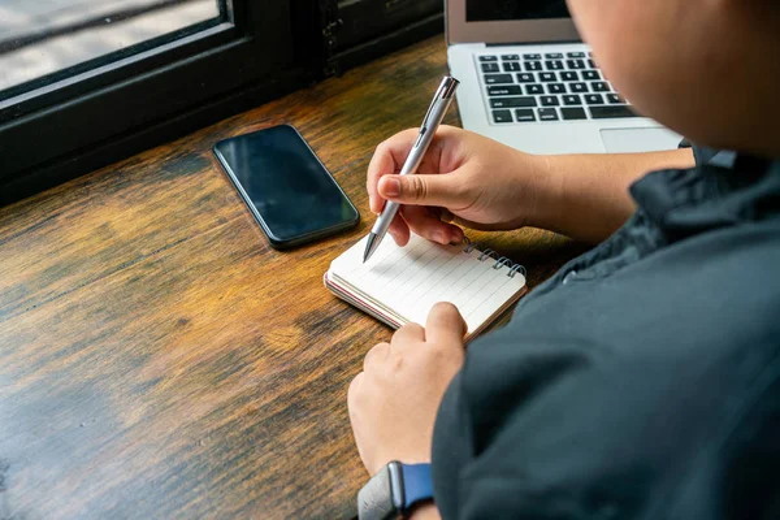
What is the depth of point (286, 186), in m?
0.95
